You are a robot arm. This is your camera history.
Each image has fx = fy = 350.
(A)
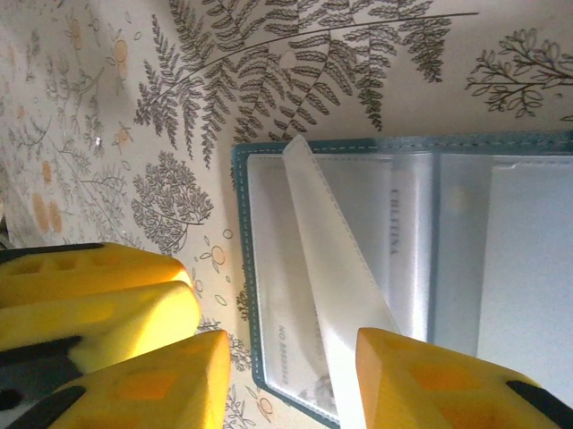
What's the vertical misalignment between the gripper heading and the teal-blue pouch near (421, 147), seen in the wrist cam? 0.050 m up
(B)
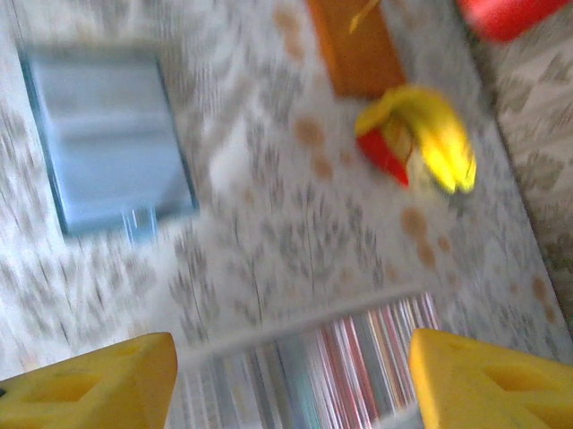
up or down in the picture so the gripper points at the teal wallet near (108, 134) up
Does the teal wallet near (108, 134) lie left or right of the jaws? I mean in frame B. left
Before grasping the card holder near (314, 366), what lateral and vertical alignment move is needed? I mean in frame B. 0.018 m to the right and 0.142 m down
